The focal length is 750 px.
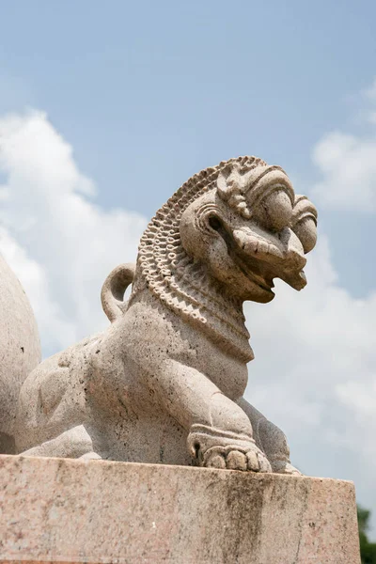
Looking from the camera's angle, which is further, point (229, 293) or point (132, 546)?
point (229, 293)

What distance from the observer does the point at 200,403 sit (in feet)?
13.1

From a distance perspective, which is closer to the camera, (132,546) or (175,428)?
(132,546)

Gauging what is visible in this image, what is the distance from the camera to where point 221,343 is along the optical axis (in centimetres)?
434

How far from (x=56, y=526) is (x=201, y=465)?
85cm

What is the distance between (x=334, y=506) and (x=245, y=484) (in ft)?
2.11

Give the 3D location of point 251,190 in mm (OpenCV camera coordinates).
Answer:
(377, -545, 4445)

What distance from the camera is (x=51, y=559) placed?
3.36m

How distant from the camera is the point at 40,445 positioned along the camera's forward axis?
4332 mm

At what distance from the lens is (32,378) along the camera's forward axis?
4.68m

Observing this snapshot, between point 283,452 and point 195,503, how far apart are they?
35.6 inches

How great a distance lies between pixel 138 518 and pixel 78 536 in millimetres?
296

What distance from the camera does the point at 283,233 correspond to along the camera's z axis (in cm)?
448

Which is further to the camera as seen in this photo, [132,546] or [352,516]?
[352,516]

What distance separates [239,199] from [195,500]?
5.73 ft

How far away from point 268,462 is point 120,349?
1044mm

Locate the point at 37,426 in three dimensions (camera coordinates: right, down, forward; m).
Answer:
(-0.91, 0.87, 4.50)

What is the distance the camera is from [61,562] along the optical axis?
11.1ft

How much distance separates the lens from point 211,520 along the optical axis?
3697 millimetres

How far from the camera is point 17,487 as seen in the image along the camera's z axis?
339 cm

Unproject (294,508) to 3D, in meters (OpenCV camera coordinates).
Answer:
(0.57, 1.20, 3.97)
